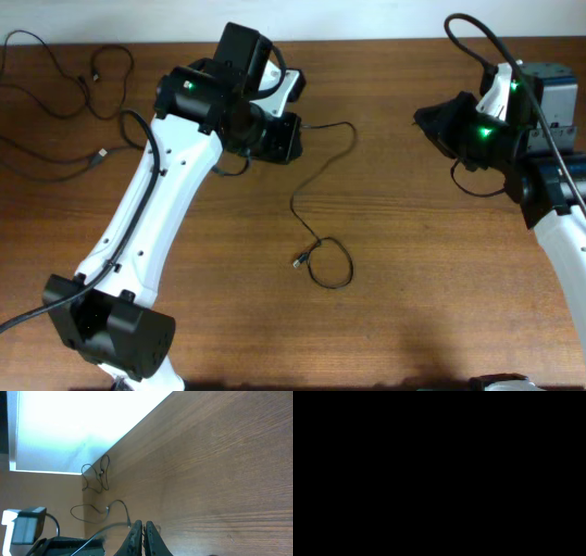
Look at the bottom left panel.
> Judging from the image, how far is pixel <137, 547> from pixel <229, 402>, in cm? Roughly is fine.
38 centimetres
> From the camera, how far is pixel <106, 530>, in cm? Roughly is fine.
72 centimetres
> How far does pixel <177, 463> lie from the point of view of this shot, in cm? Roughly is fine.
43 centimetres
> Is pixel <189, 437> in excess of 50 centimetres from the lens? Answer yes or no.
no
